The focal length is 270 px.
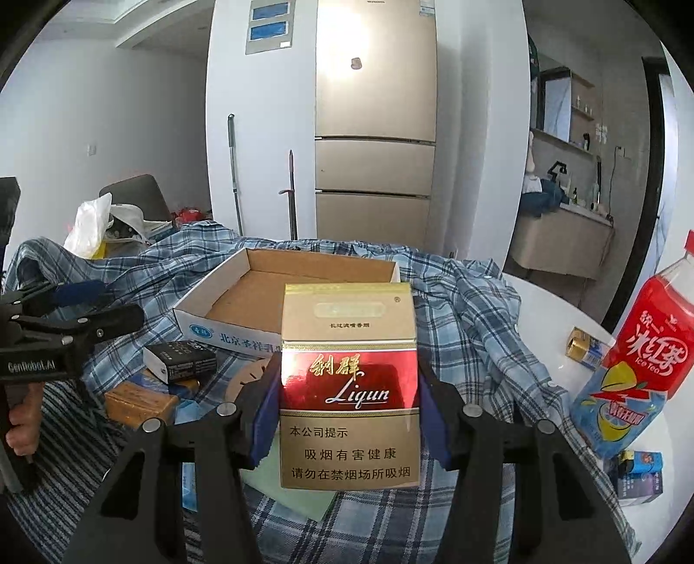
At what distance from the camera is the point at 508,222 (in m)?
1.162

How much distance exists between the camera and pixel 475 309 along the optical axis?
278mm

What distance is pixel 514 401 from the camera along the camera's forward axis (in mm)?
177

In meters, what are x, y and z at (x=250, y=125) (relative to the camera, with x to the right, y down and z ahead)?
(-0.633, -1.082, 1.436)

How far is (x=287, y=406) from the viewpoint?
9.5 centimetres

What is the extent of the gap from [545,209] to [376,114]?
951 millimetres

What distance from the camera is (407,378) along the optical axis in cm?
9.7

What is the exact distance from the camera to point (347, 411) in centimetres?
9.3

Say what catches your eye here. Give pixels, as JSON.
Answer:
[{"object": "small carton", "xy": [641, 477]}, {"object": "small can", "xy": [585, 347]}, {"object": "red iced-tea bottle", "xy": [628, 369]}]

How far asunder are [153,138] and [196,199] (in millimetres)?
1104

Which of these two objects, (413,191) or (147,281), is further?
(413,191)

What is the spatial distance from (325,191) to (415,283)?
901 mm

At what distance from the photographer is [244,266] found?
401 mm

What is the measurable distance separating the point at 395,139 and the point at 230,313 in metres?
1.018

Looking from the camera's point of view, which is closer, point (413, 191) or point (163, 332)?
point (163, 332)

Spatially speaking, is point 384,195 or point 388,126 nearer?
point 388,126

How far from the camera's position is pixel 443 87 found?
3.981 ft

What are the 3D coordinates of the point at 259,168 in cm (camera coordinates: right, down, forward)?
(-58.4, -81.0, 158.9)
